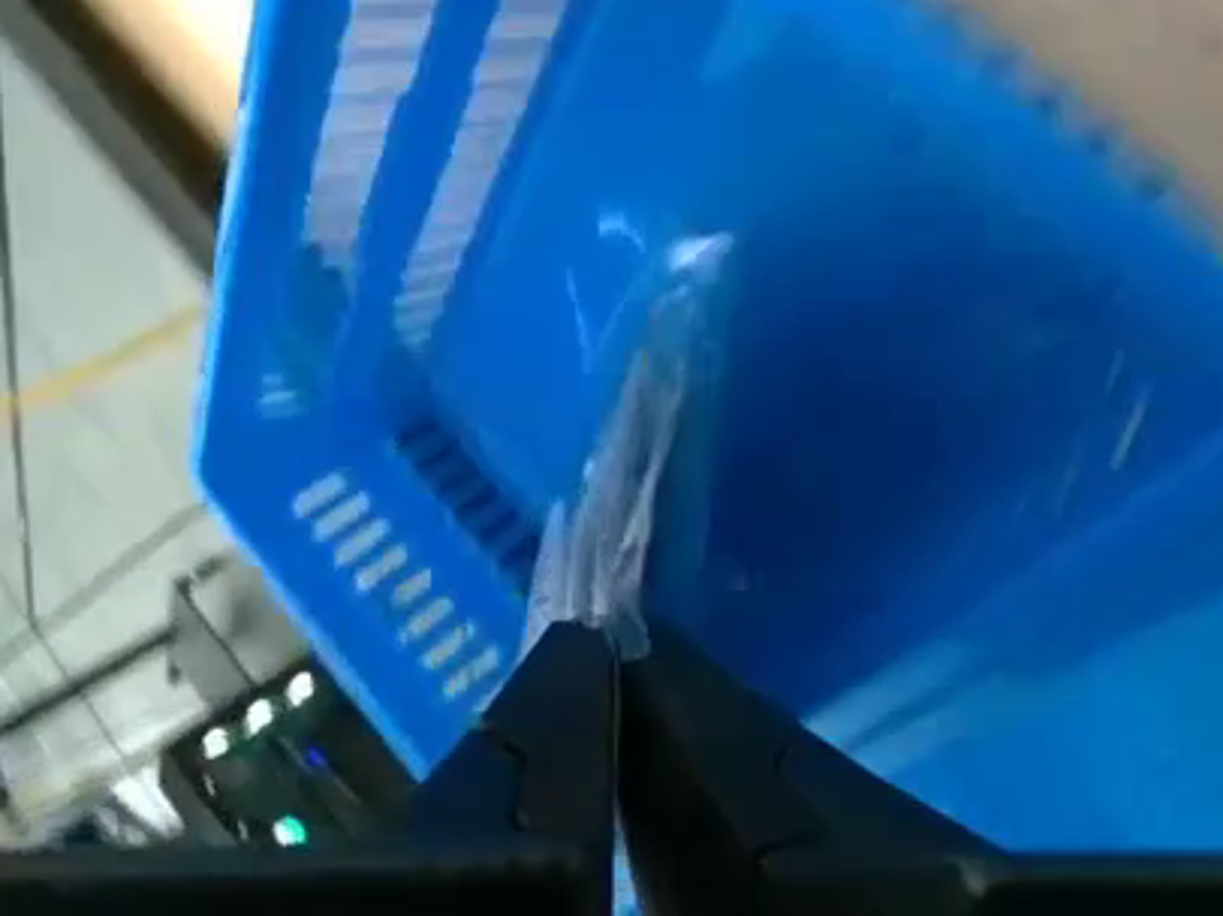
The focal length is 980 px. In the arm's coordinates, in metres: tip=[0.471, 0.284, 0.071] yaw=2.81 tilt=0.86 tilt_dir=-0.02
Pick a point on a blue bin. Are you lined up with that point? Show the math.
Blue bin: at (956, 369)
Going straight down, the gripper lands at: (883, 445)
Offset right in the image ≈ 0.007 m
Offset up in the image ≈ 0.015 m
Image right, in the arm's axes = (cos(yaw), sin(yaw)) = (cos(2.81), sin(2.81)) = (-0.946, 0.326)
Image up, in the arm's axes = (-sin(yaw), cos(yaw)) = (-0.326, -0.946)
Move = offset right · image right + offset up · image up = 0.007 · (-0.946, 0.326) + 0.015 · (-0.326, -0.946) = (-0.012, -0.012) m
Goal = tip + move = (0.471, 0.284) + (-0.012, -0.012) = (0.459, 0.272) m
Distance to move = √((-0.012)² + (-0.012)²) = 0.017 m
Lined up (within 0.02 m)? 0.017 < 0.02, so yes
